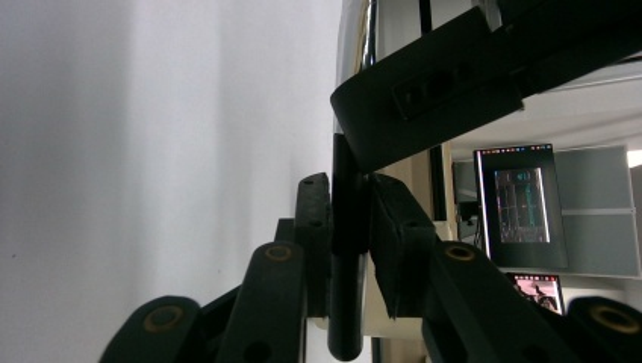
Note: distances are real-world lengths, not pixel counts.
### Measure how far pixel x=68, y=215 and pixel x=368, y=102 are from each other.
0.097m.

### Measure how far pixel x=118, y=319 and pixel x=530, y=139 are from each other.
1.863m.

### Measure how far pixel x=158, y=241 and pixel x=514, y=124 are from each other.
1.548m.

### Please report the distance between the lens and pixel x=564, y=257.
1.537m.

